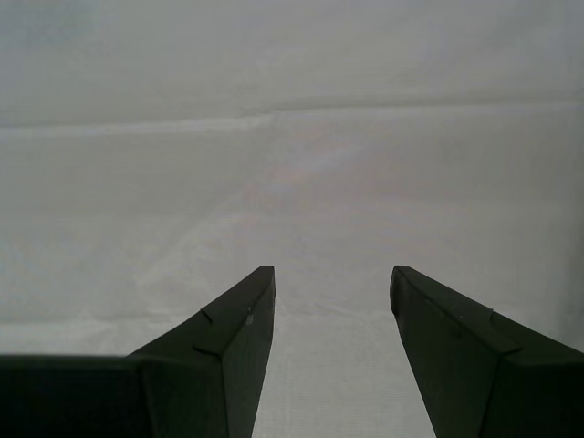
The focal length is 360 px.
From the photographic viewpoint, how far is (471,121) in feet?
0.98

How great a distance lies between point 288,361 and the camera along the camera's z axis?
0.882 ft

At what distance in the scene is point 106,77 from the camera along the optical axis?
0.34 m

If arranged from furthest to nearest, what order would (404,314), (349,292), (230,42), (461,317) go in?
(230,42)
(349,292)
(404,314)
(461,317)

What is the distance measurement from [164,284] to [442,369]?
0.840 ft

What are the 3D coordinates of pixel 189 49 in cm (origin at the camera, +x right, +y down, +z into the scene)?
(-10.4, -16.2, 33.4)

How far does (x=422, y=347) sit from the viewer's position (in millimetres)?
84

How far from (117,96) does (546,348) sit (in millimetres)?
370

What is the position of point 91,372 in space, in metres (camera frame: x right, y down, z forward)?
(-0.020, 0.014, 0.034)

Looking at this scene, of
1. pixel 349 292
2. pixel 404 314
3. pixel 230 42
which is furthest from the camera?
pixel 230 42

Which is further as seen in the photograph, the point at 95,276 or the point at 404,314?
the point at 95,276

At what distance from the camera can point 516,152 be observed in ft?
0.96

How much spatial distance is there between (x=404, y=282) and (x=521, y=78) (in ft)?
0.98

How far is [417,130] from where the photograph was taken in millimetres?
302

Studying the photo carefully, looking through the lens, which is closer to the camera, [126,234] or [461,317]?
[461,317]

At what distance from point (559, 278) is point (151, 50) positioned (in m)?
0.40

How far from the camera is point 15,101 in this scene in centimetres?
33.7

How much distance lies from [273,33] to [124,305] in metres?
0.27

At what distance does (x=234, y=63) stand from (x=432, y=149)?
19.3cm

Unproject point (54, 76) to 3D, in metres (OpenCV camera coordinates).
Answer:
(-0.235, -0.140, 0.340)

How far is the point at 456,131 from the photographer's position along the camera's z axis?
11.78 inches

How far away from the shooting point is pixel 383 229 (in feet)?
0.95

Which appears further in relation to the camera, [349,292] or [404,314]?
[349,292]
